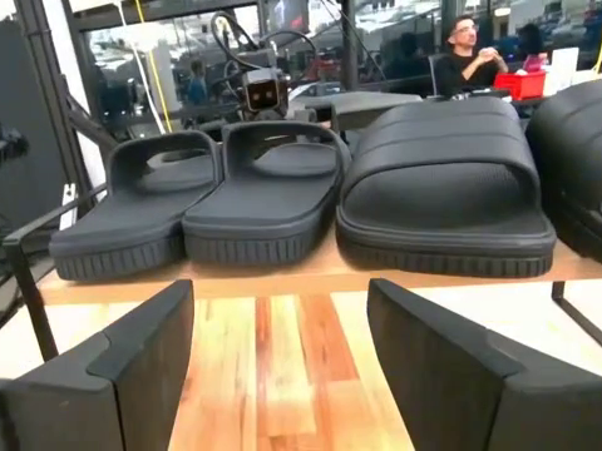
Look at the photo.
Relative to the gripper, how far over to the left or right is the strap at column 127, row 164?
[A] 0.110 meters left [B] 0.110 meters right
[A] 0.110 meters left
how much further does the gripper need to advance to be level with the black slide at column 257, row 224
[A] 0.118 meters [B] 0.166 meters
[A] 0.118 meters
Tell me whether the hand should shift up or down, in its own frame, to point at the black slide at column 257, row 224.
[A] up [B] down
[B] down
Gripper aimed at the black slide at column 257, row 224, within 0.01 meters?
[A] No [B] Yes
[A] No
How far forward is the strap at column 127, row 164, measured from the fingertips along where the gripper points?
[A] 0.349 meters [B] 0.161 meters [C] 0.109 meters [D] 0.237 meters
[D] 0.237 meters
